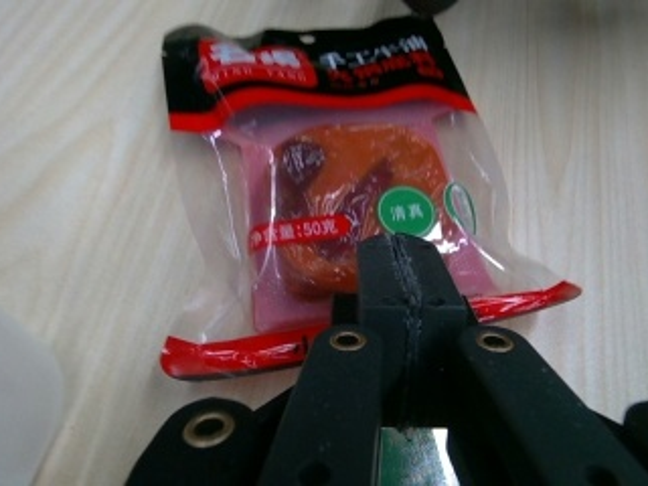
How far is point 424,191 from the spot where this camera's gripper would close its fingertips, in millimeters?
31

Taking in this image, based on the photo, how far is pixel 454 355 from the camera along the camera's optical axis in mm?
70

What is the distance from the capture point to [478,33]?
0.658 ft

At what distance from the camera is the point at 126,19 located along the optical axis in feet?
0.65

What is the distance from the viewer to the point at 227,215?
15.2 cm

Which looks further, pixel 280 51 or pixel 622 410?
pixel 280 51

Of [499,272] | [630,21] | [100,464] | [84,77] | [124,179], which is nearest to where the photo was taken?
[100,464]

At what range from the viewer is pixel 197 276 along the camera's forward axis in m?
0.14

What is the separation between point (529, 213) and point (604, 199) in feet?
0.10

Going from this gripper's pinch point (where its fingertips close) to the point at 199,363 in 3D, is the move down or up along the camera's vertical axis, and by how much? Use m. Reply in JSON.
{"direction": "down", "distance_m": 0.024}

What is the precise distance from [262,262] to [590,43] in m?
0.19

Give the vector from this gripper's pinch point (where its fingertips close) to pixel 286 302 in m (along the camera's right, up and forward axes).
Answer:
(-0.027, -0.008, 0.005)

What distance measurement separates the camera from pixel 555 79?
187 millimetres

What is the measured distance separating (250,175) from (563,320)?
0.11 m

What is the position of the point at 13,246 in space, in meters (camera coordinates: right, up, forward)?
(-0.098, -0.001, 0.146)

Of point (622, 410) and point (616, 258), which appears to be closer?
point (622, 410)

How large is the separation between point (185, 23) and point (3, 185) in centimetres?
10.1

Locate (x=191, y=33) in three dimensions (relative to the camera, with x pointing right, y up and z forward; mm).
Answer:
(-53, 84, 180)

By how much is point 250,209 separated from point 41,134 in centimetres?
9.3

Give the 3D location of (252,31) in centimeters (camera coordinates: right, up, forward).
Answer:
(-3.2, 9.4, 19.7)

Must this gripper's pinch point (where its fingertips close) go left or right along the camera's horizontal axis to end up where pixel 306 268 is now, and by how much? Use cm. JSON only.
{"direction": "left", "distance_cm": 2.2}

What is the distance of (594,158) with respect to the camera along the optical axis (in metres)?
0.17

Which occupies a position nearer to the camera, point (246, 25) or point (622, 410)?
point (622, 410)

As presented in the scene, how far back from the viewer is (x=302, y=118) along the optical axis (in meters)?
0.15

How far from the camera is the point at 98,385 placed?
4.94 inches

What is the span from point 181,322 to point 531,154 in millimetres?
141

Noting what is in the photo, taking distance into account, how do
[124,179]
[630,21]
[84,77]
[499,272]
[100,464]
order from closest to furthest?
1. [100,464]
2. [499,272]
3. [124,179]
4. [84,77]
5. [630,21]
